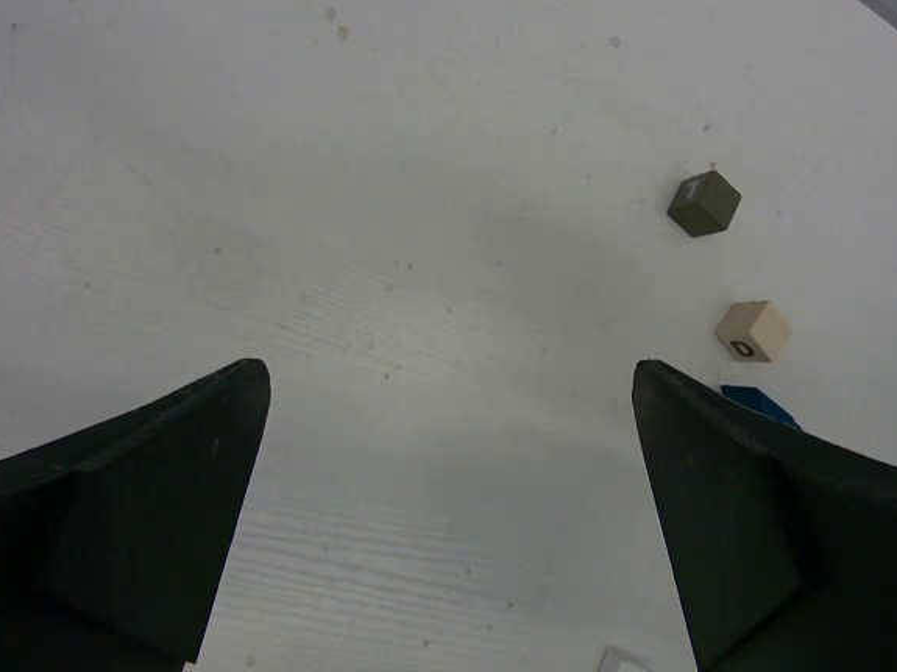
[request] What's the depth of the dark grey-brown cube near column 705, row 203 in this frame? Reply in plain English.
[reply] Estimated at 38.3 cm.
[request] Estimate depth: the beige cube near column 754, row 332. Reply in plain English.
[reply] Around 39.1 cm.
[request] Tell me if the beige cube near column 754, row 332 would slide into a 6 cm opening without touching the sides.
[reply] Yes.
[request] Tell me if the dark grey-brown cube near column 705, row 203 is wider than 5 cm.
[reply] No.
